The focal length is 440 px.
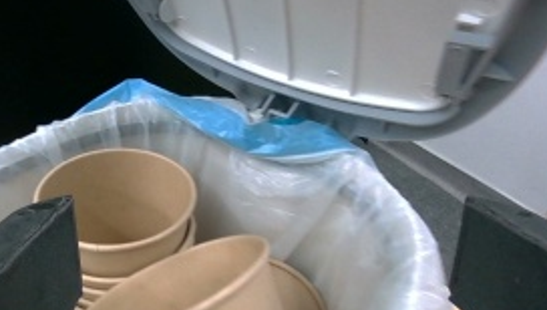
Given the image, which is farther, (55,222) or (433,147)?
(433,147)

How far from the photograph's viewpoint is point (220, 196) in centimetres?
25.2

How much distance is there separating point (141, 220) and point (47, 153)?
6.1 centimetres

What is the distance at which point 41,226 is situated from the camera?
7.5 centimetres

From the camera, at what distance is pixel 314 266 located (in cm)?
23.6

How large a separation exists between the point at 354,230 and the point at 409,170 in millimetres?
1598

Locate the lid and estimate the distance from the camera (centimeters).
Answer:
[346,15], 17.6 centimeters

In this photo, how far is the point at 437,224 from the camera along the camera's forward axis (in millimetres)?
1475

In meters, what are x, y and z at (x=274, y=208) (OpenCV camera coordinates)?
(0.000, 0.029, 0.234)

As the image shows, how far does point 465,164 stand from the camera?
1.602m

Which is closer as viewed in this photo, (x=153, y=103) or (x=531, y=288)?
(x=531, y=288)

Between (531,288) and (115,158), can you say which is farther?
(115,158)

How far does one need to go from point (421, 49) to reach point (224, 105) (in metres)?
0.106

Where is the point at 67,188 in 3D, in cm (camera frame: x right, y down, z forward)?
(-10.4, 1.7, 21.0)

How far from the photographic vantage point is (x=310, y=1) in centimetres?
18.1

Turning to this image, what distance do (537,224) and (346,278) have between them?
13.5cm

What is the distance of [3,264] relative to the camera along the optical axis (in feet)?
0.204

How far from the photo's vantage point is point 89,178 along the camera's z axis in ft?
0.720
